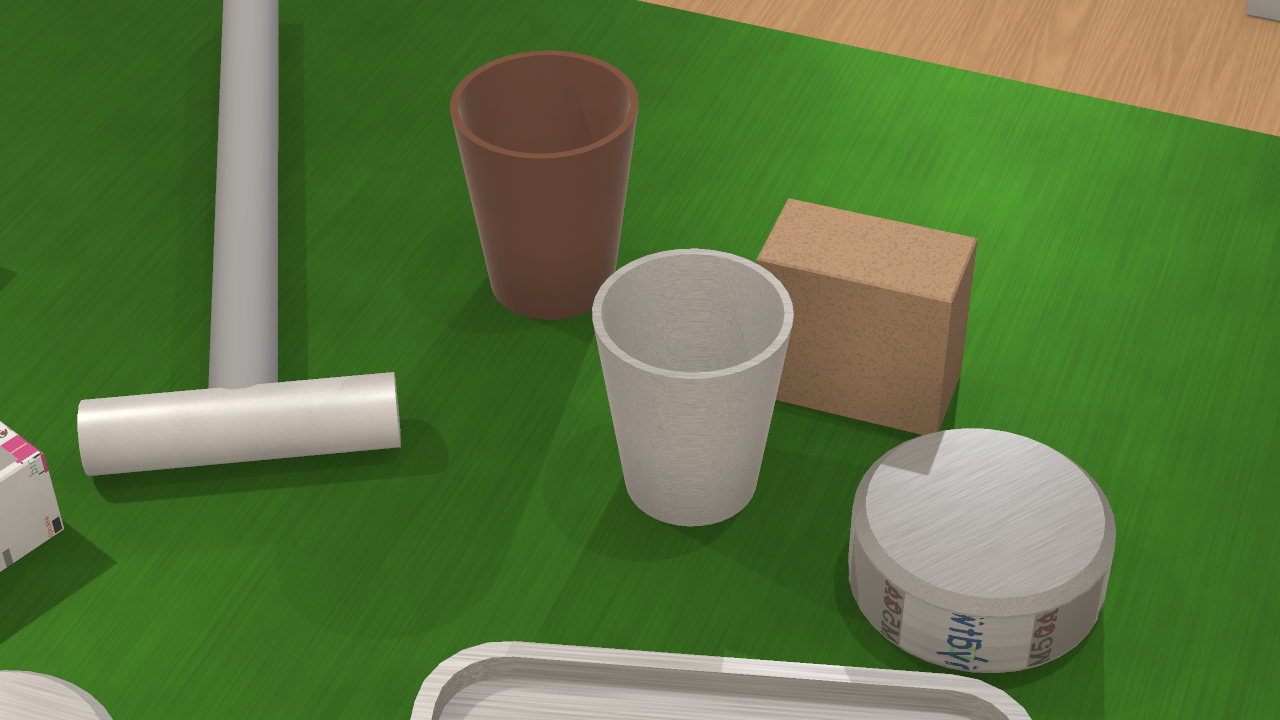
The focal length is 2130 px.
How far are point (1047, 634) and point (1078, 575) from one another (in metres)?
0.021

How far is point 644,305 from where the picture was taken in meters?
0.728

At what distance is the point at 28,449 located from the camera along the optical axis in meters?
0.711

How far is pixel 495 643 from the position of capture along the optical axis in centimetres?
67.8

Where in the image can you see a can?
(980,550)

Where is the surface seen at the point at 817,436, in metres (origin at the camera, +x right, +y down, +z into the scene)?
(0.064, 0.028, 0.767)

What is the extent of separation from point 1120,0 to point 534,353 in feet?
5.394

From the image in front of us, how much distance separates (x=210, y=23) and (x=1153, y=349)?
1.487ft

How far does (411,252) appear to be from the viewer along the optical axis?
849 millimetres

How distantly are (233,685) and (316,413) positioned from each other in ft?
0.351

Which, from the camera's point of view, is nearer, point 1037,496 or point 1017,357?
point 1037,496

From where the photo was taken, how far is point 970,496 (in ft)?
2.278

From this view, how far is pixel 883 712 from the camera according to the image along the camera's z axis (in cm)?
66.8

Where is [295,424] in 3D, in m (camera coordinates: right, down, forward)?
(-0.120, 0.023, 0.744)

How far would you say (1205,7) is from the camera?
228.7 centimetres

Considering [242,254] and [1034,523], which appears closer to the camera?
[1034,523]

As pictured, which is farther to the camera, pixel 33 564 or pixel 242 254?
pixel 242 254

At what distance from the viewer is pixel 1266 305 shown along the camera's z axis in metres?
0.820
